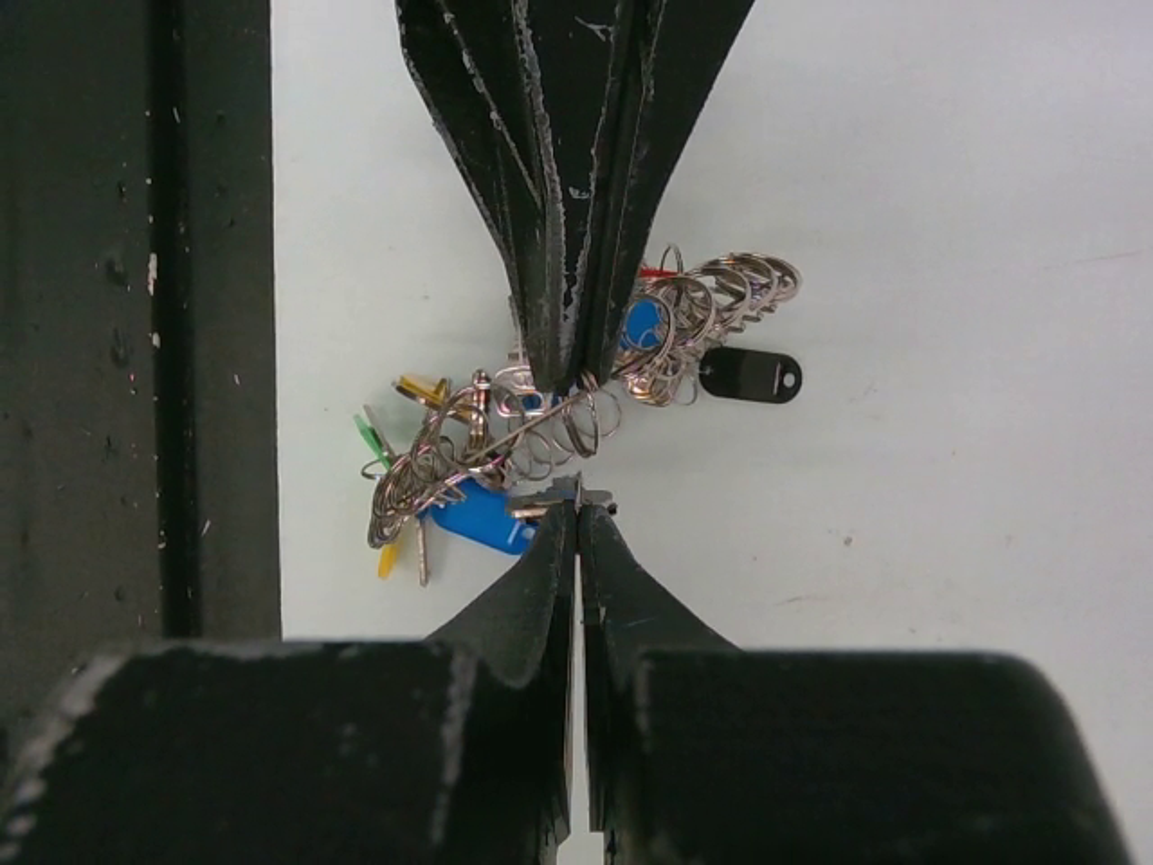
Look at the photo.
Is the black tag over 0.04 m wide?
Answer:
nope
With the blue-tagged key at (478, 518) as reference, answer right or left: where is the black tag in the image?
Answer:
right
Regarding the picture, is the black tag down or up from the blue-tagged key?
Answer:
up
